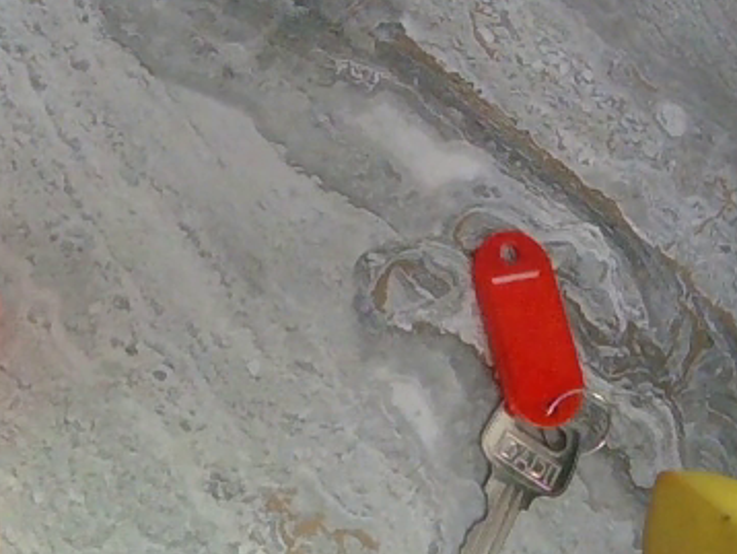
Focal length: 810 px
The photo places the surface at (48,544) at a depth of 6.4 inches.
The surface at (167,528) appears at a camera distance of 6.8 inches.
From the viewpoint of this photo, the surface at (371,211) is 7.8 inches away.
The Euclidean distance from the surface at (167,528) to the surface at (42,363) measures 1.7 inches.
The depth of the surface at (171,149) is 7.2 inches.
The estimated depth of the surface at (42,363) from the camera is 6.5 inches.
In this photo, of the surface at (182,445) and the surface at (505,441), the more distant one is the surface at (505,441).
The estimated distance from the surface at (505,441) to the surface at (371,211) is 2.5 inches.
